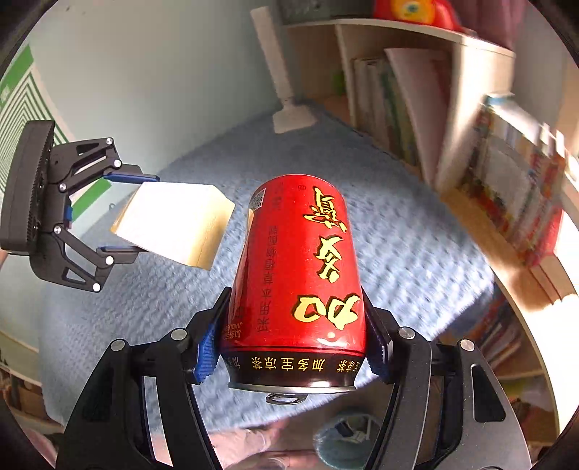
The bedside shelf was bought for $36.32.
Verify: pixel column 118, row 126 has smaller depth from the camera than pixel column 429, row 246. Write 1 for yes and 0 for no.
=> 0
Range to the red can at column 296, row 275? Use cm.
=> Estimated at 8.2 cm.
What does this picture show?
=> A black gripper holds a red can above a blue-grey bed cover, while another gripper holds a pale object at the left and books fill shelves at the right.
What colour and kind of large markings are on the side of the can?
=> Yellow East Asian characters
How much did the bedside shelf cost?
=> The bedside shelf cost $36.32.
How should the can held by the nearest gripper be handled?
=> Hold it firmly but gently around the middle so its thin sides don't dent.
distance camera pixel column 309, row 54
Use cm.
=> 48.8 cm.
